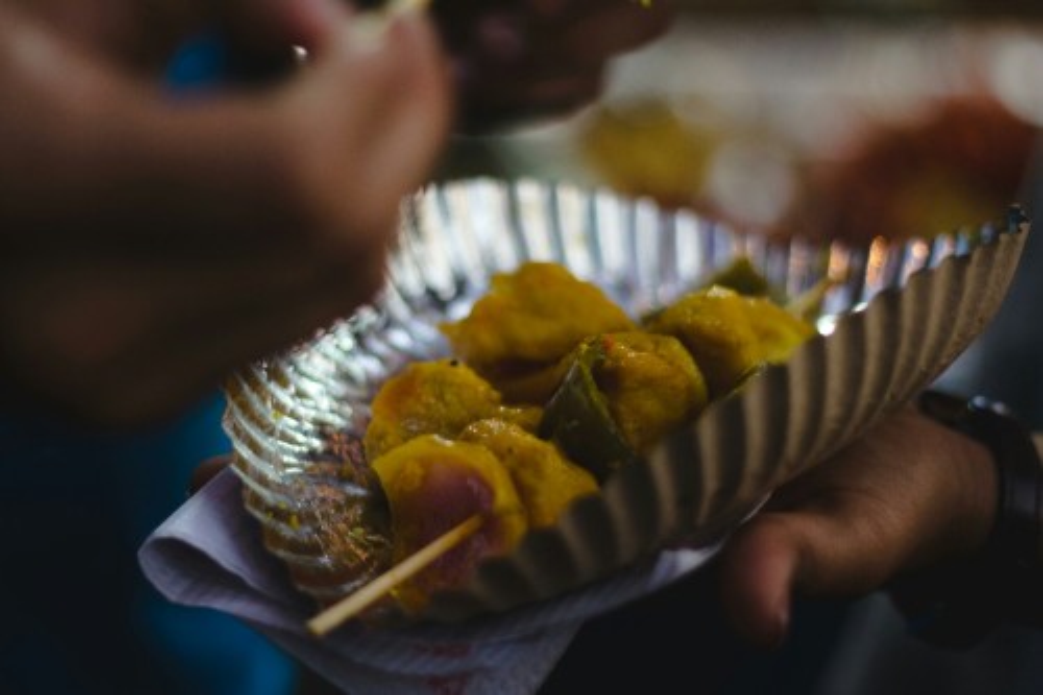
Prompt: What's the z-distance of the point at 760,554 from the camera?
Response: Seen from the camera, the point at 760,554 lies at a depth of 36.7 cm.

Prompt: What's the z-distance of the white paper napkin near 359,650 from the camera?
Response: Seen from the camera, the white paper napkin near 359,650 lies at a depth of 37.5 cm.

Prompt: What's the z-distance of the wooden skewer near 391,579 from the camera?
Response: Seen from the camera, the wooden skewer near 391,579 lies at a depth of 36.3 cm.

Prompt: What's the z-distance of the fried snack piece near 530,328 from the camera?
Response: Seen from the camera, the fried snack piece near 530,328 lies at a depth of 46.7 cm.

